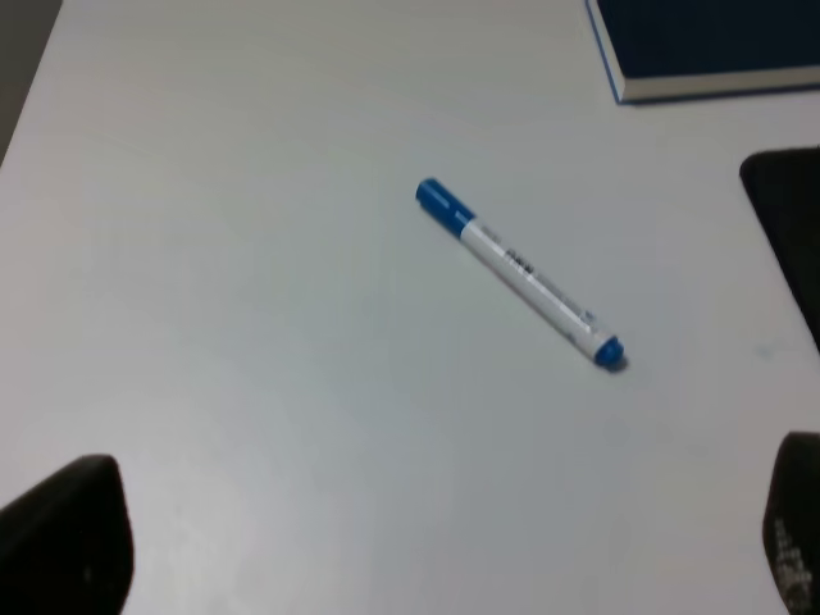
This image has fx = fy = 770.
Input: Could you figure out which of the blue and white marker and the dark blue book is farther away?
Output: The dark blue book.
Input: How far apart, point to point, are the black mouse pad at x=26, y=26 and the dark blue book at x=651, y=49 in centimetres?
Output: Around 38.6 centimetres.
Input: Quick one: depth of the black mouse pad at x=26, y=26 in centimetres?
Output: Around 49.2 centimetres.
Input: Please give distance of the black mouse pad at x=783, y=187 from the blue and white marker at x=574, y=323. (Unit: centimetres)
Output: Around 15.6 centimetres.
